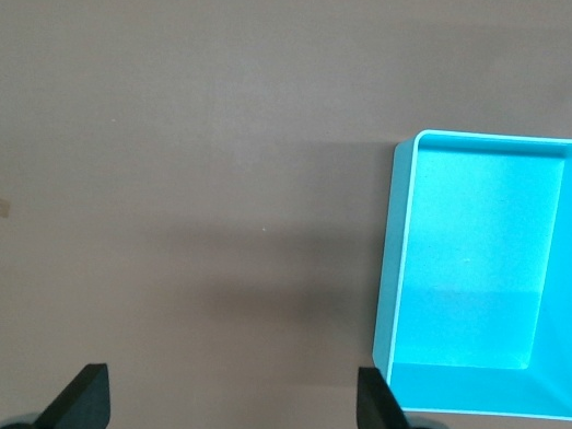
How far is pixel (511, 427) from me, looking through this camera? Tell me briefly.
=> 609 mm from the camera.
How far away from the viewer does pixel (153, 222) sit? Tell me briefly.
=> About 549 mm.
Tell me the distance between the camera and pixel (66, 163). Answer in a sentence.
=> That's 533 mm.
What's the range from the camera to pixel (476, 43)? Tell me briefly.
=> Approximately 535 mm.
I need to know: is pixel (385, 209) over 300 mm from the camera?
=> yes
What's the distance from my viewpoint to pixel (361, 250)? Tell me briefly.
=> Depth: 564 mm.
Is pixel (177, 174) less than 1000 mm from the camera?
=> yes
